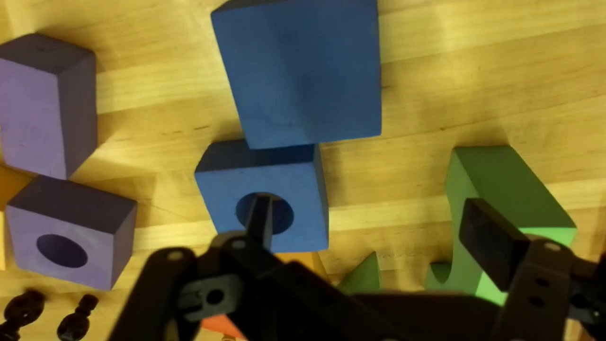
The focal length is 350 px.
Q: Looking at this photo, what's the depth of point <325, 286> in m? Reply in plain English.
A: Point <325, 286> appears at a camera distance of 0.087 m.
Q: camera to the green arch block at <516, 184> distance pls
(Unit: m) Reply in plain English.
A: From the lens, the green arch block at <516, 184> is about 0.185 m away.
Q: The solid blue block at <307, 70> — depth in m? Reply in plain English.
A: Measured from the camera, the solid blue block at <307, 70> is 0.169 m away.
Q: Of point <322, 91> and point <459, 158>, which has the smaller depth? Reply in plain English.
A: Checking point <322, 91> against point <459, 158>, the one with less depth is point <322, 91>.
